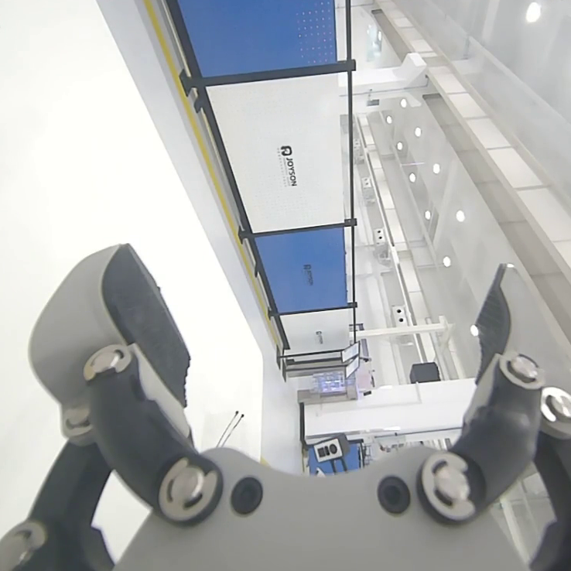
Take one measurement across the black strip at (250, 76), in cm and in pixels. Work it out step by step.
Actual size ≈ 100.4 cm
Edges: (192, 83), (355, 64)
Size in the image = sqrt((355 - 192)^2 + (83 - 64)^2) = 164 px
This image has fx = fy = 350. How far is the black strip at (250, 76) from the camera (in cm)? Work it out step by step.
Depth = focal length * actual size / size in the image = 350 * 100.4 / 164 = 214.3 cm
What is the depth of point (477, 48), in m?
4.843
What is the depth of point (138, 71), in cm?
174.9
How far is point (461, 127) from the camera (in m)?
5.032
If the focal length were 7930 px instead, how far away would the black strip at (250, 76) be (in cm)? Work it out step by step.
Depth = focal length * actual size / size in the image = 7930 * 100.4 / 164 = 4854.7 cm
